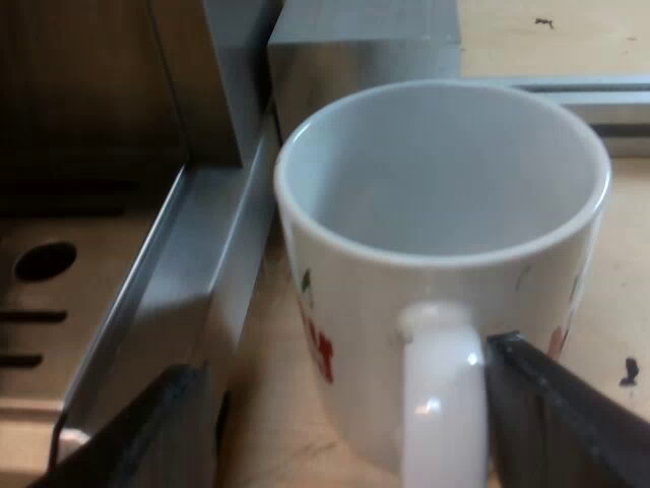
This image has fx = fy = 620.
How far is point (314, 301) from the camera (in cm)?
15.2
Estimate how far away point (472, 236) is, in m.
0.205
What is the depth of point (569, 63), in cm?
38.1
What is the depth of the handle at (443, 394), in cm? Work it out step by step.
True size: about 1.5 cm
Edge pixels: (403, 395), (485, 394)
Size in the image = sqrt((485 - 403)^2 + (395 - 394)^2) = 82 px
Distance = focal length * true size / size in the image = 620 * 1.5 / 82 = 11.3 cm
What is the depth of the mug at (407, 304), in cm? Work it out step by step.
True size: about 11.8 cm
Edge pixels: (366, 458), (468, 81)
Size in the image = sqrt((468 - 366)^2 + (458 - 81)^2) = 391 px
Distance = focal length * true size / size in the image = 620 * 11.8 / 391 = 18.7 cm
